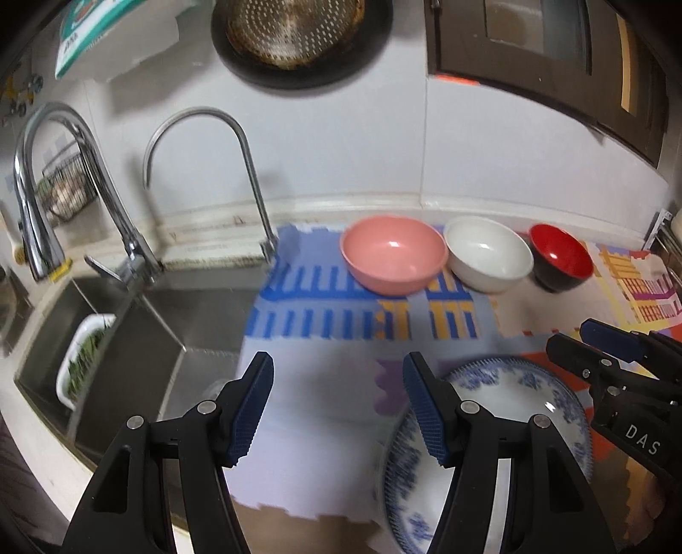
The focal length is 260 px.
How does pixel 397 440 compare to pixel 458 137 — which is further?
pixel 458 137

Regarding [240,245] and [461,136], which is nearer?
[461,136]

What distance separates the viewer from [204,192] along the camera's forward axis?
0.386m

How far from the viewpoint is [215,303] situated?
38.5 cm

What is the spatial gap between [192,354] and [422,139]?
23.54 inches

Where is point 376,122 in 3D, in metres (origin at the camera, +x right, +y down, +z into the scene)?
(0.052, -0.224, 0.300)

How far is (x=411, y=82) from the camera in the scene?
250mm

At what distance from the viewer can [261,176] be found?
368 millimetres

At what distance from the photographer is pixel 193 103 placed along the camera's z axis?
26.9 cm

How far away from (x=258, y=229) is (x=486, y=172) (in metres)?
0.384

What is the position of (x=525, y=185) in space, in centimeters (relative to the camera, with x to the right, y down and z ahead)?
(31.4, -17.4, 33.1)

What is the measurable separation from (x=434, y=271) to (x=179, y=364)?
1.762 ft

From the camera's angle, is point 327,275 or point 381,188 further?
point 381,188

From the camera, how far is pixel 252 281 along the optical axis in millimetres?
376

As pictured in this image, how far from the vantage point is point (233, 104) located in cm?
27.9

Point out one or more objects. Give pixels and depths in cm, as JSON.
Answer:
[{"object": "sink", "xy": [141, 341], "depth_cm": 38.6}]

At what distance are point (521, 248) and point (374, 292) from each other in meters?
0.220

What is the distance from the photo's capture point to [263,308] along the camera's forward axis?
12.52 inches
